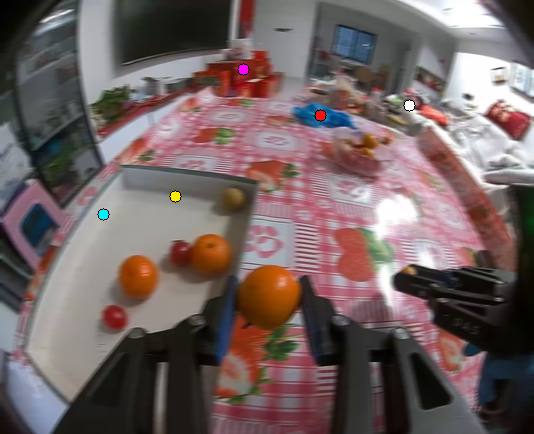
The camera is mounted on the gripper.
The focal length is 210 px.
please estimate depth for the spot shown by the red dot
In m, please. Its depth is about 0.46 meters.
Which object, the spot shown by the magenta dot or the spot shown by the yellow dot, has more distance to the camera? It would be the spot shown by the magenta dot.
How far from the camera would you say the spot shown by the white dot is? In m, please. 1.89 meters from the camera.
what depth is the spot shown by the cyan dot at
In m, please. The spot shown by the cyan dot sits about 0.21 meters away.
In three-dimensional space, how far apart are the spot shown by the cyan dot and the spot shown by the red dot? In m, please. roughly 0.51 meters
